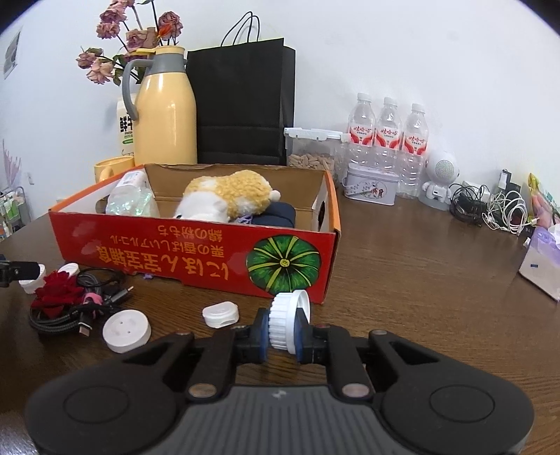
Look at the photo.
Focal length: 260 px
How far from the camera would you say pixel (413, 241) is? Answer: Its depth is about 0.353 meters.
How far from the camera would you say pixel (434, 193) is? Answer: Its depth is about 0.519 meters.
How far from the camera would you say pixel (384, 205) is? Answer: Its depth is about 0.486 meters.
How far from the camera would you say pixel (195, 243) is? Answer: Its depth is about 0.206 meters.
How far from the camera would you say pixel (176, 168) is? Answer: Its depth is about 0.405 meters.
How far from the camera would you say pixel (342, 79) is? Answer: Its depth is about 0.500 meters.
